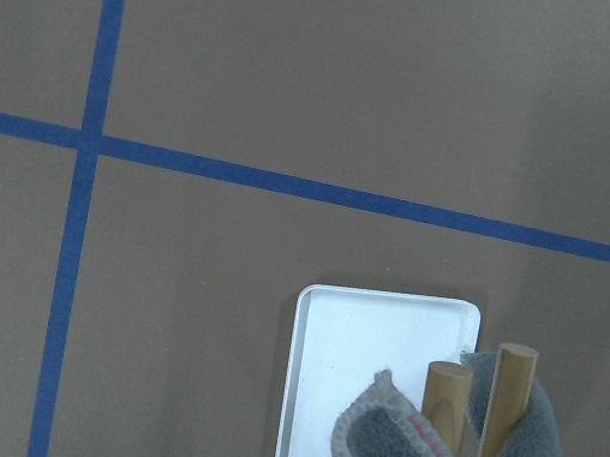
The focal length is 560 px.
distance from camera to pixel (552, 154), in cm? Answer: 32.0 centimetres.
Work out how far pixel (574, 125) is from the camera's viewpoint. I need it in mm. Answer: 319 millimetres.
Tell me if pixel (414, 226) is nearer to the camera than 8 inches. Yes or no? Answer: No.
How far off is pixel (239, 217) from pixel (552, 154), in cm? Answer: 18.3 centimetres.
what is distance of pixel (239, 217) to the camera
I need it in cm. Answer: 30.0 centimetres.
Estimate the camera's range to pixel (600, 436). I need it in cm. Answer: 34.3 centimetres.
